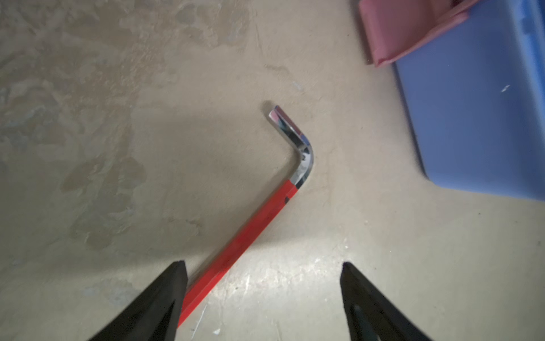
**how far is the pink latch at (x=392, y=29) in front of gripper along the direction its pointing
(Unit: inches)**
3.8

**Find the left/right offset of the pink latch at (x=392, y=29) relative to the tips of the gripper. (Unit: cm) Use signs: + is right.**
9.4

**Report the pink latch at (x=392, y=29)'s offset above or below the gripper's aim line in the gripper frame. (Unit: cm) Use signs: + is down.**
-10.7

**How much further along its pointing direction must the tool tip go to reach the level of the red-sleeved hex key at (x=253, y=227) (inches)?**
1.5

